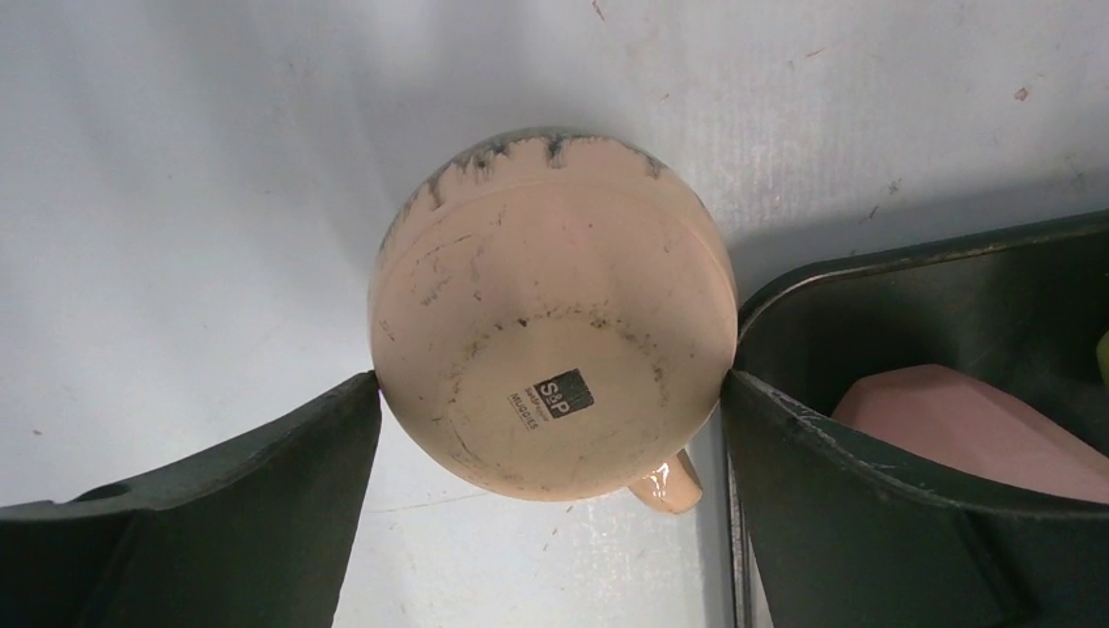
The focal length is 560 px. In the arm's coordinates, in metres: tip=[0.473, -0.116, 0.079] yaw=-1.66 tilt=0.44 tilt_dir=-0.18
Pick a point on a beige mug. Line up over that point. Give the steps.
Beige mug: at (556, 326)
Spot straight below the gripper: (552, 386)
Gap right in the picture ≈ 0.000 m
Gap up in the picture ≈ 0.029 m
Picture right, in the arm's axes = (cos(yaw), sin(yaw)) = (cos(-1.66), sin(-1.66)) = (-0.089, -0.996)
Picture up, in the arm's axes = (-sin(yaw), cos(yaw)) = (0.996, -0.089)
Move = gap right × picture right + gap up × picture up = 0.000 × (-0.089, -0.996) + 0.029 × (0.996, -0.089) = (0.029, -0.003) m
Goal = tip + move = (0.473, -0.116) + (0.029, -0.003) = (0.502, -0.119) m
Length of the move = √(0.029² + (-0.003)²) = 0.029 m
Lined up already (within 0.02 m)? 0.029 ≥ 0.02, so no
